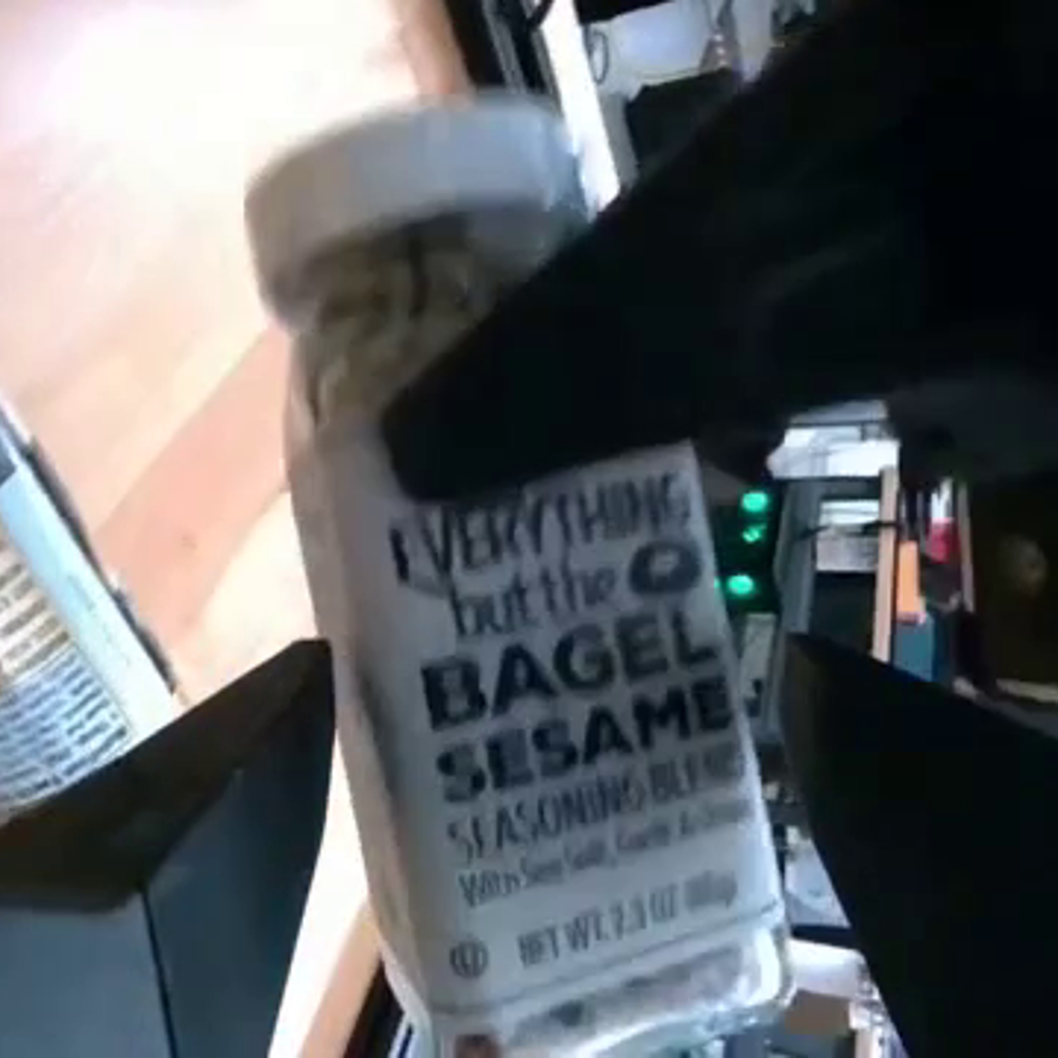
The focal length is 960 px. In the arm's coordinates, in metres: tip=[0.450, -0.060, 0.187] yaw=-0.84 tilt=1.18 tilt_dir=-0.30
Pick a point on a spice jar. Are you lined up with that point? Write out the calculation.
Spice jar: pixel (574, 677)
Where the gripper would land, going straight down: (542, 692)
Offset right in the picture ≈ -0.004 m
Offset up in the picture ≈ 0.002 m
Picture right, in the arm's axes = (cos(yaw), sin(yaw)) = (cos(-0.84), sin(-0.84)) = (0.667, -0.745)
Picture up, in the arm's axes = (-sin(yaw), cos(yaw)) = (0.745, 0.667)
Move = offset right × picture right + offset up × picture up = -0.004 × (0.667, -0.745) + 0.002 × (0.745, 0.667) = (-0.001, 0.004) m
New position = tip + move = (0.450, -0.060) + (-0.001, 0.004) = (0.449, -0.056) m
Length of the move = √((-0.001)² + 0.004²) = 0.004 m
Lined up (within 0.02 m)? 0.004 < 0.02, so yes
